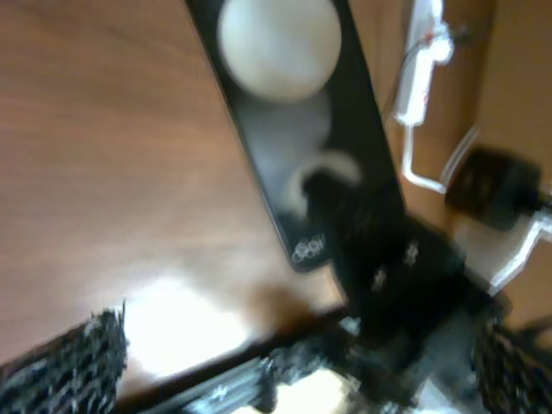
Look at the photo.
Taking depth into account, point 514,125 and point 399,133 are 37.3 centimetres apart.
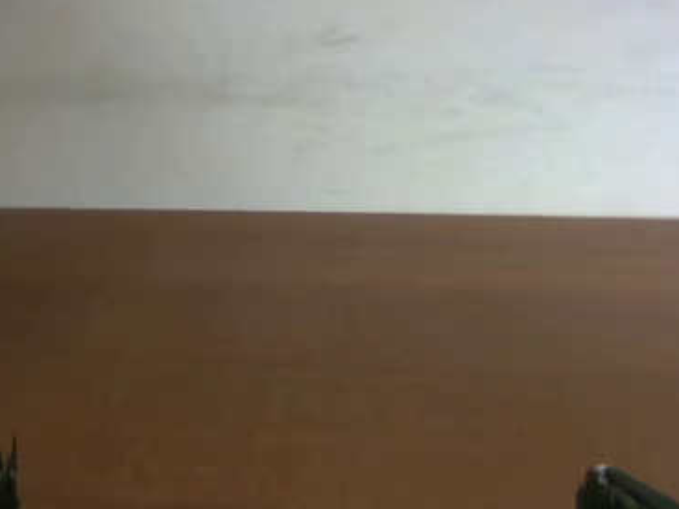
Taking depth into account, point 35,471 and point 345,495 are 17.5 centimetres apart.
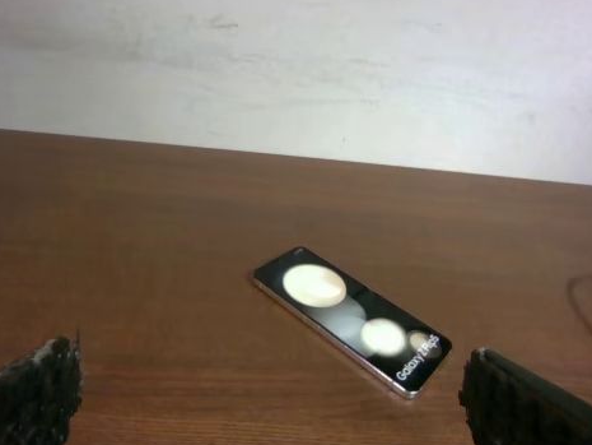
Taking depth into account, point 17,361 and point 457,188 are 56.2 centimetres apart.
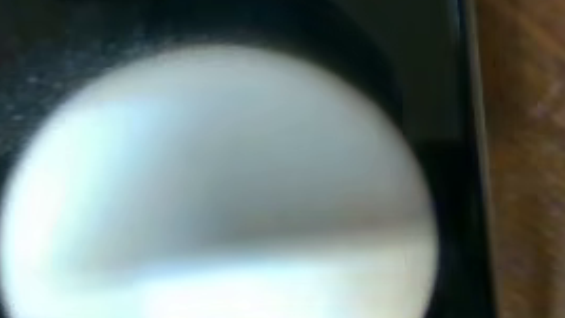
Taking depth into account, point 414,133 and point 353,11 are 1.9 centimetres apart.
